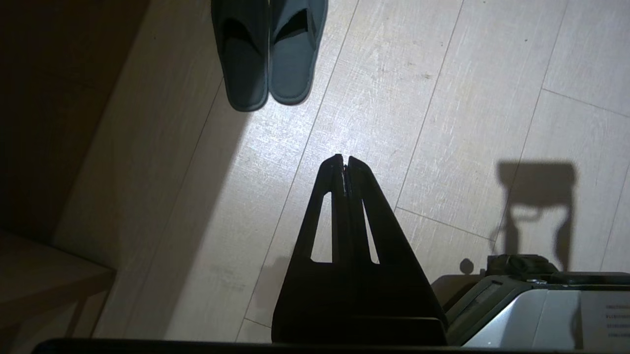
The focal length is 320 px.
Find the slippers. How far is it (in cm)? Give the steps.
Position in the image: (268, 54)
Edge pixels: (218, 56), (317, 56)
Apparent span = 317 - 218 = 99 px
True span ≈ 18.7 cm
Distance = focal length * true span / apparent span = 320 * 18.7 / 99 = 60.4 cm
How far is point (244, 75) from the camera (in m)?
0.601
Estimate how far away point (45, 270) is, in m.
0.489
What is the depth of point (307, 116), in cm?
61.1
